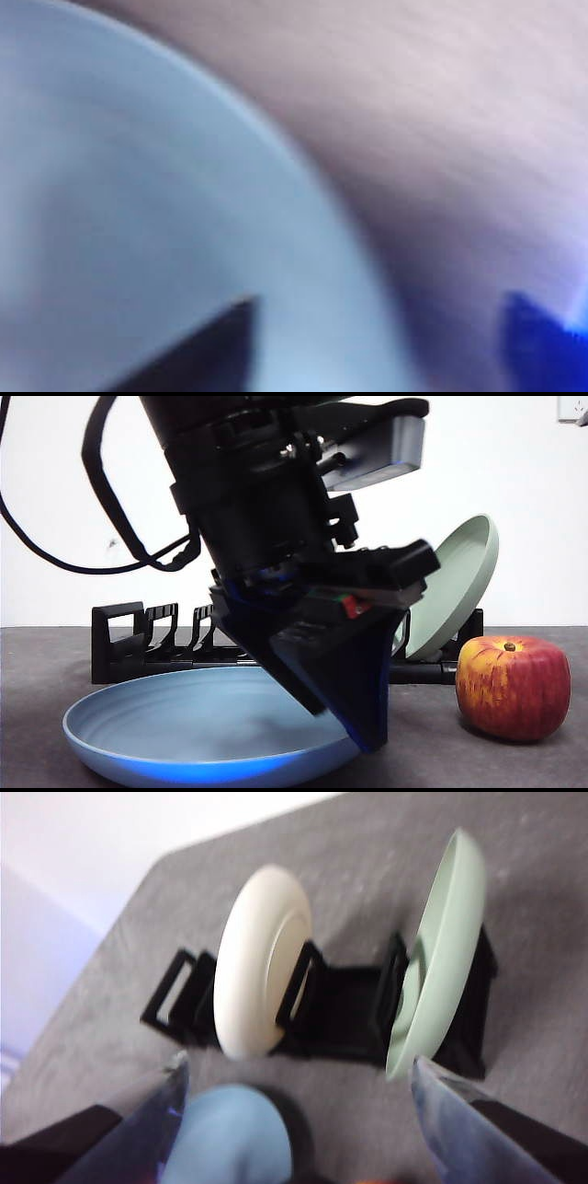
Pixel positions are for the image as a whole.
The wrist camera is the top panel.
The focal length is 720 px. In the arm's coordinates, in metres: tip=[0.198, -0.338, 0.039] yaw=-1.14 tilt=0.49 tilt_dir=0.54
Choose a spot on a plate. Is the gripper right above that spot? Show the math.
Plate: at (56, 252)
Going straight down, the gripper lands at: (389, 309)
Error right in the picture ≈ -0.076 m
Error up in the picture ≈ 0.013 m
Picture right, in the arm's axes = (cos(yaw), sin(yaw)) = (cos(-1.14), sin(-1.14)) = (0.418, -0.909)
Picture up, in the arm's axes = (-sin(yaw), cos(yaw)) = (0.909, 0.418)
Move = error right * picture right + error up * picture up = -0.076 * (0.418, -0.909) + 0.013 * (0.909, 0.418) = (-0.020, 0.075) m
Goal = tip + move = (0.198, -0.338) + (-0.020, 0.075) = (0.178, -0.263) m
Distance to move = sqrt((-0.020)^2 + 0.075^2) = 0.078 m
Lined up (within 0.02 m)? 0.078 >= 0.02, so no
